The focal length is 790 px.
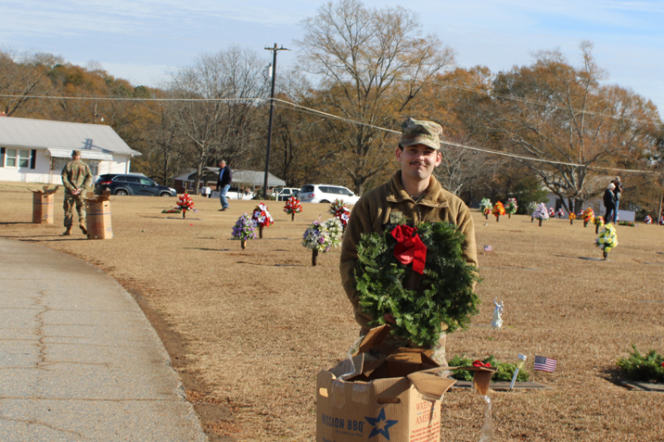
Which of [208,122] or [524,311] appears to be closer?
[524,311]

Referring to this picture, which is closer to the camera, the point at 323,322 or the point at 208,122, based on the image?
the point at 323,322

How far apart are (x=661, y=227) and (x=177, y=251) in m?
34.1

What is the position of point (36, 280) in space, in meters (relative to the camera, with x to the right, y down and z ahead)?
(-4.45, 0.90, 12.15)

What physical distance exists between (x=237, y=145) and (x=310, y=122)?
1040cm

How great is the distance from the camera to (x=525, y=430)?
213 inches

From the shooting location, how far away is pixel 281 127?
2995 inches

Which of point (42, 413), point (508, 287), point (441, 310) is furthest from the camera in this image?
point (508, 287)

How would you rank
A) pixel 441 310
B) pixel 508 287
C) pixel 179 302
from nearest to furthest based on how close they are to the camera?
pixel 441 310, pixel 179 302, pixel 508 287

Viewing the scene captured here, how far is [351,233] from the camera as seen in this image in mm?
3972

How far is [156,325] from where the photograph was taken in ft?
30.0

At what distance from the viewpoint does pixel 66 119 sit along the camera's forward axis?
79238 mm

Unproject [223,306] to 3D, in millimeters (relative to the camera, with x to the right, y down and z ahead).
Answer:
(-1441, 1131, 10564)

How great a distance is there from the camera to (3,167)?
57.9 metres

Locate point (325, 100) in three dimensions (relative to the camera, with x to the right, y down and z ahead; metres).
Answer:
(-0.47, -9.85, 64.70)

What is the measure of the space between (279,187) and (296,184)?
6.83m

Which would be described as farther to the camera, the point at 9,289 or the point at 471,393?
the point at 9,289

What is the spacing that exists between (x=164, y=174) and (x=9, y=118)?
1752 centimetres

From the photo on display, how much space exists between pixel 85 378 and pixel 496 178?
68.5 metres

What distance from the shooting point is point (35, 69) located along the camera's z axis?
7835 cm

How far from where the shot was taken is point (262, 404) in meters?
6.12

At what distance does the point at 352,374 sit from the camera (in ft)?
11.5

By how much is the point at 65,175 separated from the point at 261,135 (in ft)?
190
